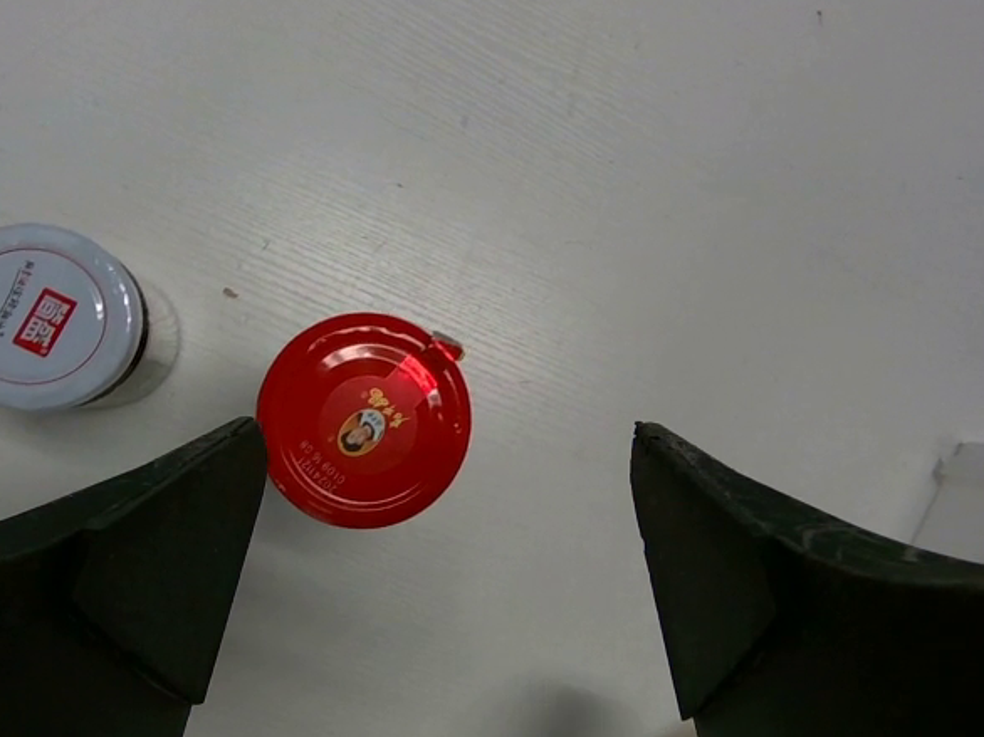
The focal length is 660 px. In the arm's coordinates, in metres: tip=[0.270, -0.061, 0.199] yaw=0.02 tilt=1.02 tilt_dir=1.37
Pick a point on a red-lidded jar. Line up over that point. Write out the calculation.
Red-lidded jar: pixel (365, 405)
Where the gripper would land: (396, 432)
Gap right in the image: about -0.010 m
Gap up in the image: about 0.008 m
Image right, in the arm's axes = (cos(yaw), sin(yaw)) = (cos(0.02), sin(0.02)) = (1.000, 0.020)
Image up, in the arm's axes = (-sin(yaw), cos(yaw)) = (-0.020, 1.000)
Move = gap right * image right + gap up * image up = -0.010 * (1.000, 0.020) + 0.008 * (-0.020, 1.000) = (-0.010, 0.008) m
Goal = tip + move = (0.270, -0.061) + (-0.010, 0.008) = (0.260, -0.053) m
Length of the move = sqrt((-0.010)^2 + 0.008^2) = 0.013 m
Already lined up (within 0.02 m)? 0.013 < 0.02, so yes
